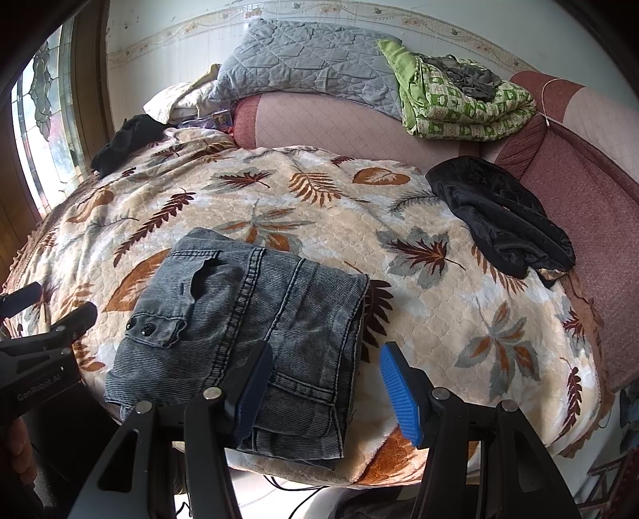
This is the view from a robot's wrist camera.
<question>Between the spot at pixel (374, 266) and the spot at pixel (149, 304), which is further from where the shot was taken?</question>
<answer>spot at pixel (374, 266)</answer>
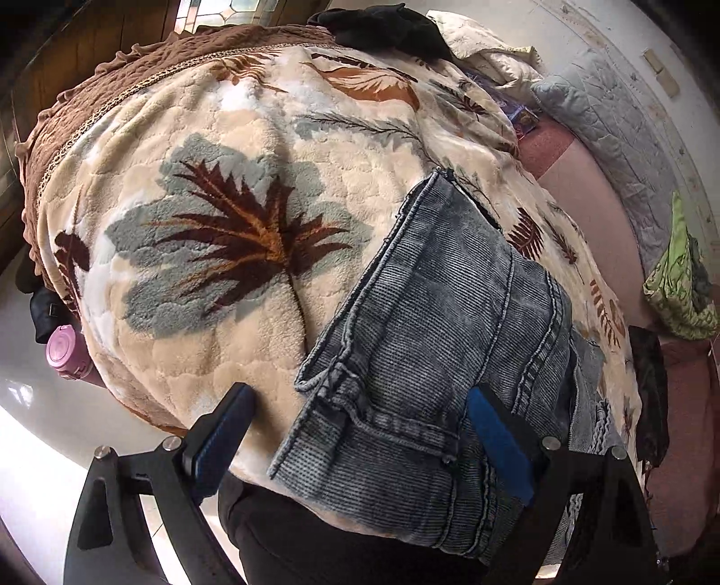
<question>Between the spot at pixel (339, 155) and the spot at pixel (394, 449), which is further from where the shot was taken?</question>
<answer>spot at pixel (339, 155)</answer>
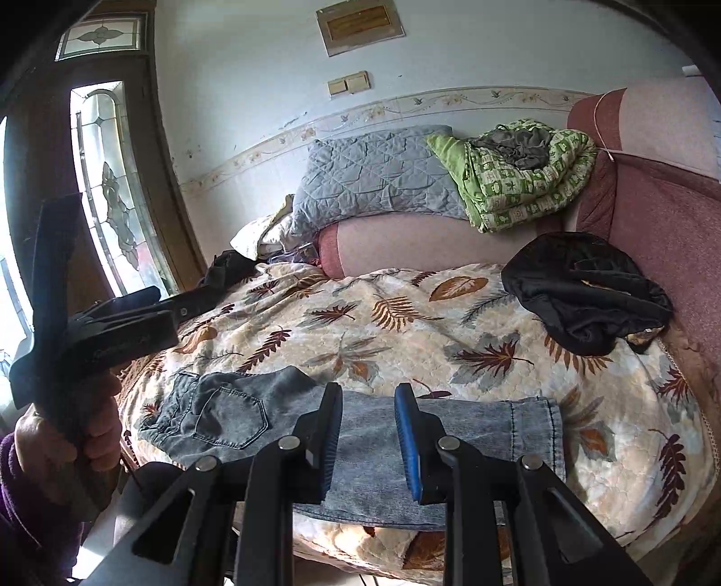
<question>Between the spot at pixel (147, 428) and the spot at pixel (514, 447), which is further from where the shot was taken?</question>
<answer>spot at pixel (147, 428)</answer>
